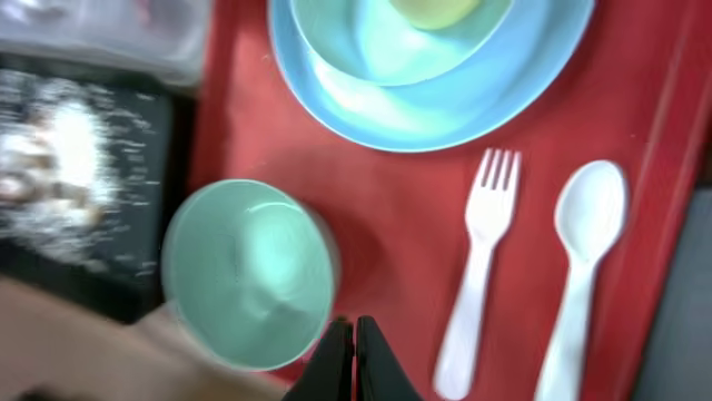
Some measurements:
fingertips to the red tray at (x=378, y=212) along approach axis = 14 centimetres
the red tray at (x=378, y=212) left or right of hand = right
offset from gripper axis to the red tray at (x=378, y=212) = right 2 centimetres, then down 4 centimetres
